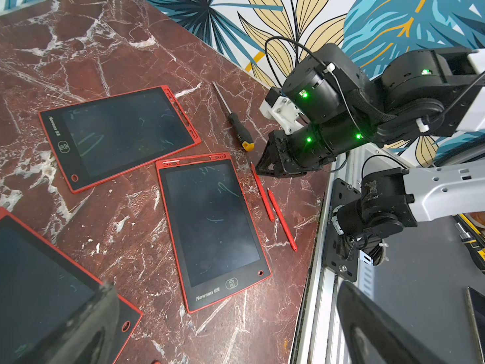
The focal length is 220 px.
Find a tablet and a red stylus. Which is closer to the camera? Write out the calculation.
Tablet: pixel (220, 256), depth ≈ 34.8 cm
Red stylus: pixel (290, 238), depth ≈ 40.7 cm
Depths: 34.8 < 40.7
Answer: tablet
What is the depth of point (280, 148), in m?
0.338
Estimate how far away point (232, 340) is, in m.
0.306
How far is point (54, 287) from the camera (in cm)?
26.3
